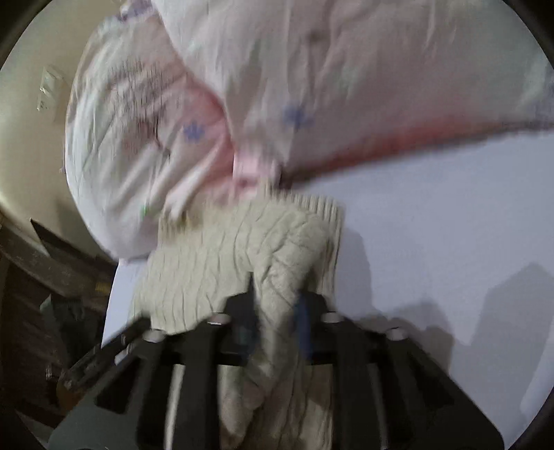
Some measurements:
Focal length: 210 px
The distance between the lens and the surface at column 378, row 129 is 140 mm.
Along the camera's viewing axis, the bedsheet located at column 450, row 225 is 106 mm out.
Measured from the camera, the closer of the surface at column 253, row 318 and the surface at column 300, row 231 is the surface at column 253, row 318.
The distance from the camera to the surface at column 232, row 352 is 66 mm.
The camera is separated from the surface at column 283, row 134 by 163 mm.
